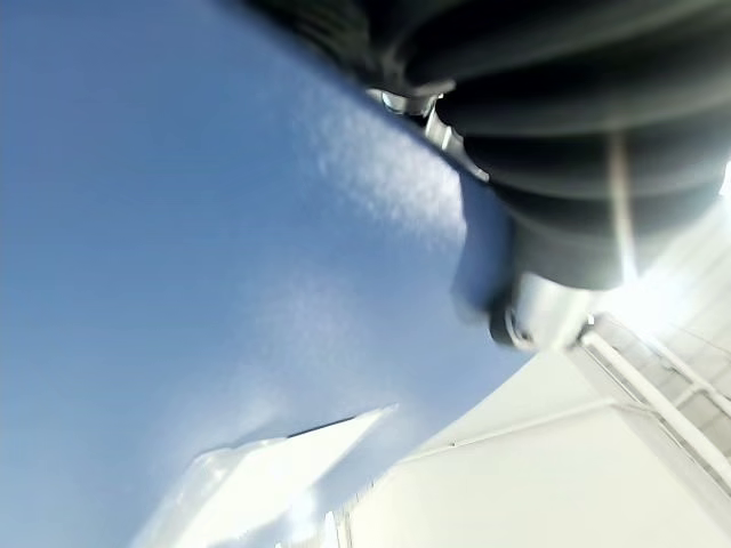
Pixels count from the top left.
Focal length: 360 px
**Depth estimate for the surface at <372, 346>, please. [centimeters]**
The surface at <372, 346> sits about 10 centimeters away.

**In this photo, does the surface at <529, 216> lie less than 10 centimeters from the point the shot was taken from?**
yes

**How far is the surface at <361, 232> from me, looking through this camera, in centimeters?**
Its depth is about 7 centimeters.

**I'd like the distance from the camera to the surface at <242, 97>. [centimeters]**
It's roughly 5 centimeters from the lens.

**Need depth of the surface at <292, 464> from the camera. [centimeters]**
Close to 12 centimeters.

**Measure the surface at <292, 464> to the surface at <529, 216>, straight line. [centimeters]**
approx 10 centimeters

